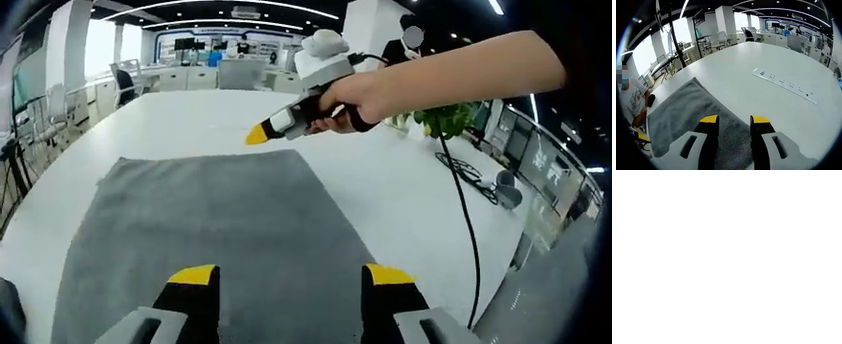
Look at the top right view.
Q1. More than 10 cm between the camera and the towel at pixel (683, 113)?
A1. Yes.

Q2. For this image, determine the depth of the table at pixel (757, 57). Use centimetres.
A2. Close to 41.4 cm.

Q3. Let me know the depth of the white power strip at pixel (785, 86). Use centimetres.
A3. That's 20.9 cm.

Q4. I want to know how far the point at (780, 40) is from the camera. Use centimetres.
A4. 163.9 cm or so.

Q5. i need the depth for the point at (743, 68)
Use centimetres.
A5. It's 33.1 cm away.

Q6. How far back from the lens is the point at (771, 140) in centimetres?
A6. It's roughly 4.6 cm from the lens.

